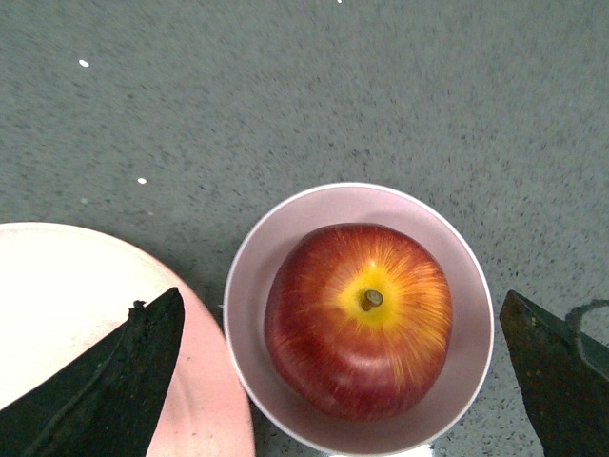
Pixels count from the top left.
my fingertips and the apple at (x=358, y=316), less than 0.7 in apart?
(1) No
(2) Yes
(1) No
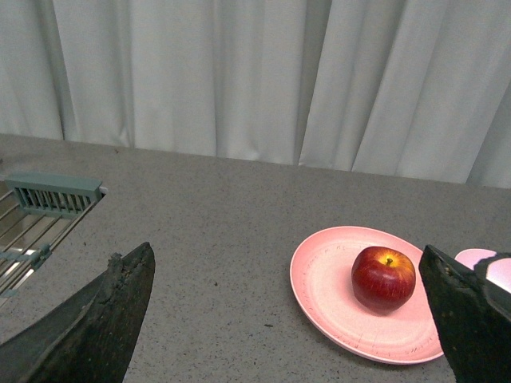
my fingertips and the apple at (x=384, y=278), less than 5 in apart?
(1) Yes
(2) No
(2) No
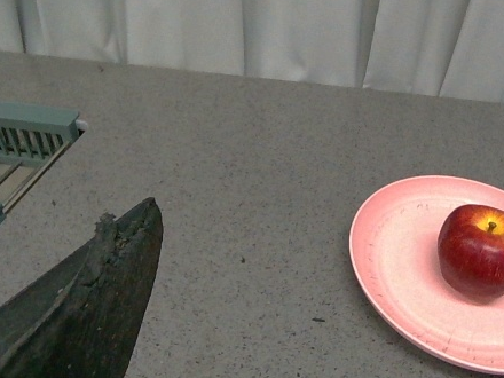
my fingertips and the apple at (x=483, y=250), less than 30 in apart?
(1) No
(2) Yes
(2) Yes
